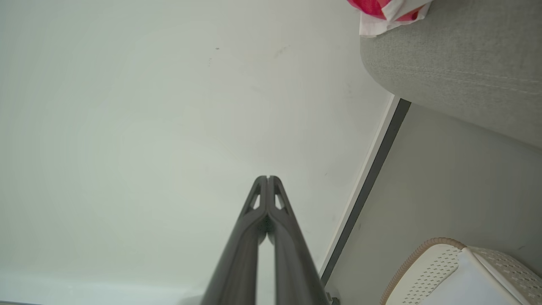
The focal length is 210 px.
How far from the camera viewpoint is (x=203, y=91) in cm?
57.2

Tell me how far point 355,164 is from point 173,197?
0.654 meters

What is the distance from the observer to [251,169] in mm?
700

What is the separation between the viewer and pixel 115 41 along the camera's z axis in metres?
0.495

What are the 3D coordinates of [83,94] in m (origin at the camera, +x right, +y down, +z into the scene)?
(-0.512, -0.205, 0.545)

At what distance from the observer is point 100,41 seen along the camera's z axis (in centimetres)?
49.1

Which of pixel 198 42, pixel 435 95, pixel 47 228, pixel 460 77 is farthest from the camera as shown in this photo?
pixel 47 228

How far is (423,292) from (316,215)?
0.419 metres

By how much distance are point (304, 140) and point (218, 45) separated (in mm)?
360

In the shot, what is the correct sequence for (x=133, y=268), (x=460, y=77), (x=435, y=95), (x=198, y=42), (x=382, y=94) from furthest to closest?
1. (x=133, y=268)
2. (x=382, y=94)
3. (x=198, y=42)
4. (x=435, y=95)
5. (x=460, y=77)

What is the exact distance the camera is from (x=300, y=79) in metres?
0.573

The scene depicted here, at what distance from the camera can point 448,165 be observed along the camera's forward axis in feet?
1.636

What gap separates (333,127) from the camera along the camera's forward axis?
0.649 metres

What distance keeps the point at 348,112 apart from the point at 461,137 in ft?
0.927

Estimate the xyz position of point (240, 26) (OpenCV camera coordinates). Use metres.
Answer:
(-0.075, -0.353, 0.503)

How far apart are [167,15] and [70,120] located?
41.1 cm

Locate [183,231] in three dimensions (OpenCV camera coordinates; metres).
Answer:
(-0.346, 0.248, 0.816)

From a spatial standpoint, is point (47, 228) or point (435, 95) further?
point (47, 228)

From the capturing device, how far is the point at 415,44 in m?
0.214

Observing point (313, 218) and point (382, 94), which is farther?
point (313, 218)

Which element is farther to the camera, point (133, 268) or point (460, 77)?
point (133, 268)

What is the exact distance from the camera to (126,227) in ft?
2.567

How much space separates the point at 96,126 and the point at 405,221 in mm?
958
